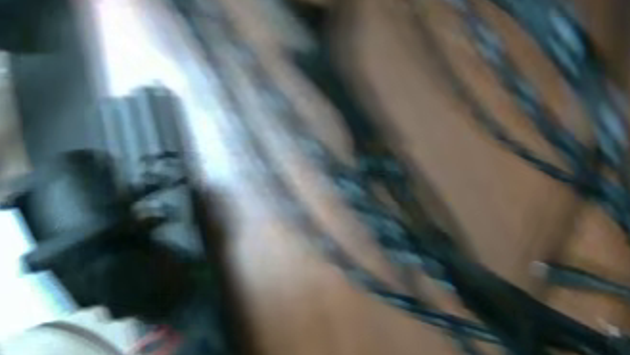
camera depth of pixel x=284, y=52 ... 557mm.
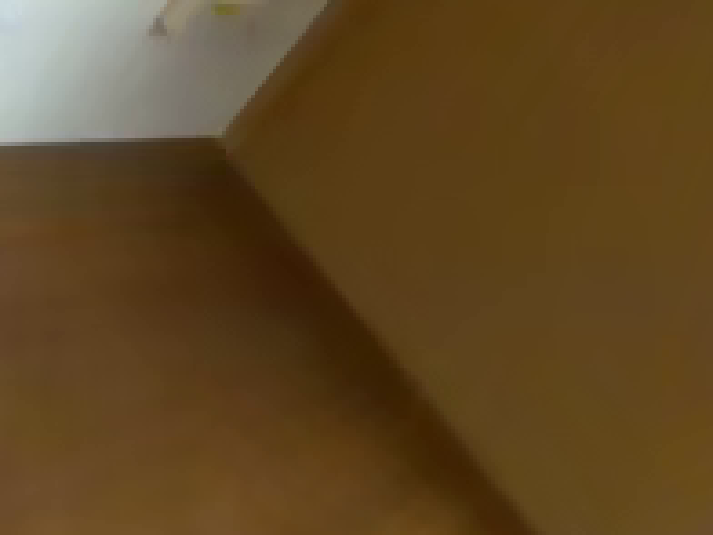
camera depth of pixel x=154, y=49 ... 1006mm.
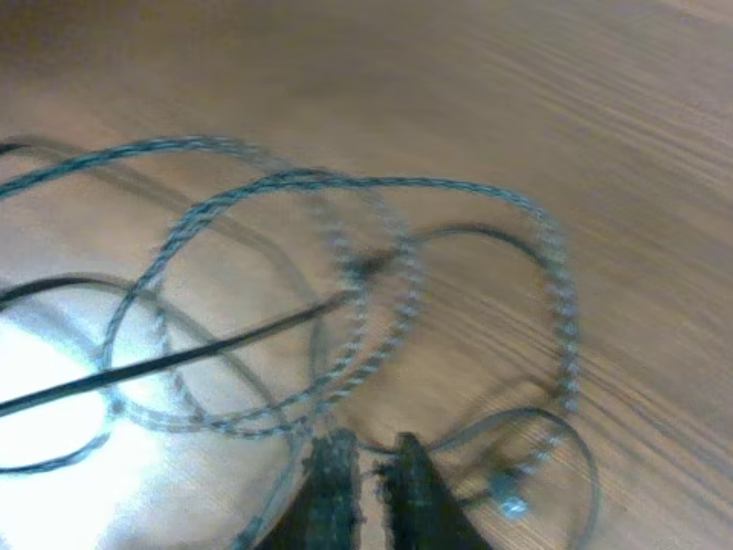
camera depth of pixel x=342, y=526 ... 71mm.
